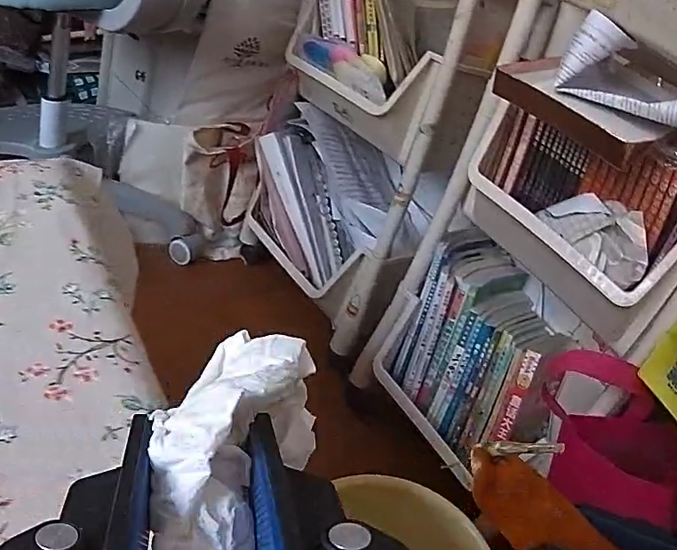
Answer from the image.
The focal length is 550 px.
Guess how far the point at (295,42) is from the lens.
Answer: 32.0 in
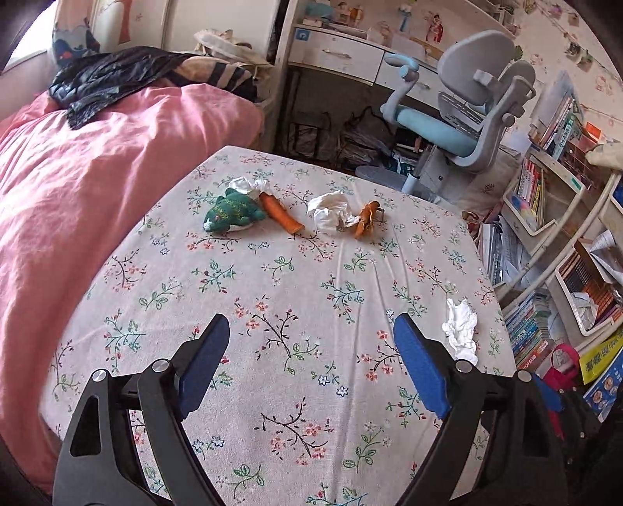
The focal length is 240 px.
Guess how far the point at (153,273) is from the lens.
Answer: 7.8 in
